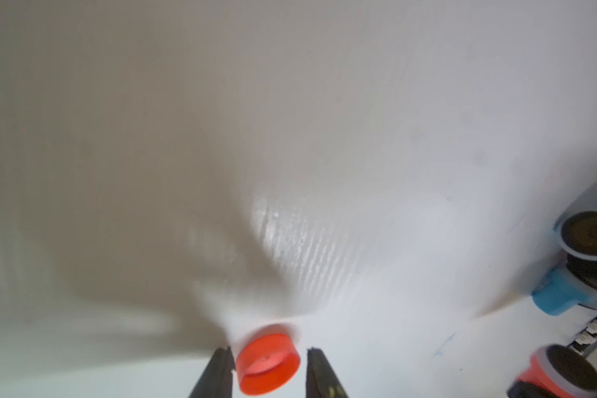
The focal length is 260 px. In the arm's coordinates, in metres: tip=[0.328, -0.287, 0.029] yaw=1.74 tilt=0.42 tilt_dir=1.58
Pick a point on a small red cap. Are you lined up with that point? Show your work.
Small red cap: at (269, 360)
Where the gripper would land: (265, 352)
Offset right in the image: about 0.001 m
Offset up in the image: about -0.005 m
Image right, in the arm's axes = (cos(yaw), sin(yaw)) = (cos(1.74), sin(1.74)) = (-0.168, 0.986)
Image up, in the arm's axes = (-sin(yaw), cos(yaw)) = (-0.986, -0.168)
Move = offset right * image right + offset up * image up = 0.001 * (-0.168, 0.986) + (-0.005) * (-0.986, -0.168) = (0.005, 0.002) m
Goal = tip + move = (0.328, -0.287) + (0.005, 0.002) = (0.333, -0.285) m
Distance to move = sqrt(0.005^2 + 0.002^2) = 0.005 m
Lined up (within 0.02 m)? 0.005 < 0.02, so yes
